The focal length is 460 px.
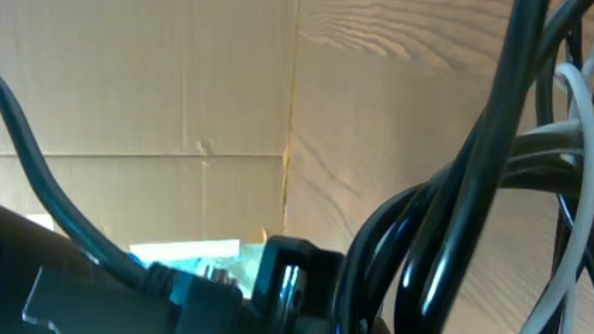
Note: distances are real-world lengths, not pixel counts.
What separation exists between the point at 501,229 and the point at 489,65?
126 mm

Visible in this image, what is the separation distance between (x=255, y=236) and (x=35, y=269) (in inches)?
36.78

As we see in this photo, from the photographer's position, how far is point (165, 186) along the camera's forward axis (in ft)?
3.224

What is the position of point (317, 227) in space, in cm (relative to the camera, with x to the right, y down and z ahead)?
(3.8, 10.8, 80.5)

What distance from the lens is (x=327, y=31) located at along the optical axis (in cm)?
74.6

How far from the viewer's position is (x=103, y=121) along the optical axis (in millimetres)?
914

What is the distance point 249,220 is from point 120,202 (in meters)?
0.273

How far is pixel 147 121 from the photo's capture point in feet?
3.056

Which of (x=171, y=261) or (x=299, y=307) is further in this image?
(x=171, y=261)

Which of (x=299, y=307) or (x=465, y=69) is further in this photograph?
(x=465, y=69)

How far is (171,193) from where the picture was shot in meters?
0.991

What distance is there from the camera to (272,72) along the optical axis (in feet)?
3.133

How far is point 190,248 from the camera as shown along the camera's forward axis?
3.415 feet

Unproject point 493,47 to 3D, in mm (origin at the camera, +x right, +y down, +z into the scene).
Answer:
(150, -91, 342)

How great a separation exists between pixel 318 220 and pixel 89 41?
522 mm

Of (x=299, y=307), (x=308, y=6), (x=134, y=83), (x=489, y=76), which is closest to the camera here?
(x=299, y=307)

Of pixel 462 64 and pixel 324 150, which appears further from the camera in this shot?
pixel 324 150

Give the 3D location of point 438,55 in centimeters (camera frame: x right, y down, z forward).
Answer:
(13.2, -10.3, 41.9)

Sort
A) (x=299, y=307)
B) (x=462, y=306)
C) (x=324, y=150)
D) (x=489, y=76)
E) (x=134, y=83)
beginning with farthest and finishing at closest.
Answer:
(x=134, y=83) → (x=324, y=150) → (x=462, y=306) → (x=489, y=76) → (x=299, y=307)

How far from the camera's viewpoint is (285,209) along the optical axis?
1059 mm

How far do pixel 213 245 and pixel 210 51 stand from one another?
0.425m

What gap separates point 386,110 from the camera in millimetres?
530
